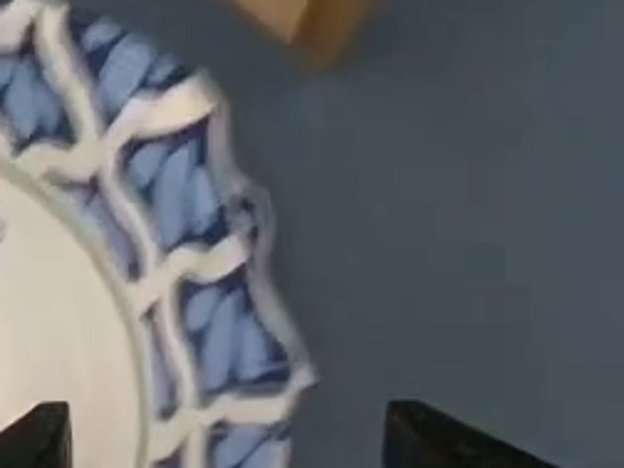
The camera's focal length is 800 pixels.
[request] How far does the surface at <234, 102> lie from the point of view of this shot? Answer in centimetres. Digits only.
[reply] 21.6
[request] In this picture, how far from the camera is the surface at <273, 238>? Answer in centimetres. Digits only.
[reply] 21.0
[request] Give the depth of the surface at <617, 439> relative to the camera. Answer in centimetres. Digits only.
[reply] 21.5
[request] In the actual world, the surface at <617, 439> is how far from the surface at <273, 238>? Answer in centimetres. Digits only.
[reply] 10.0
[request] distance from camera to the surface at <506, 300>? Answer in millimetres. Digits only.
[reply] 217
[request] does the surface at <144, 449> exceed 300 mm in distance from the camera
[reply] No.
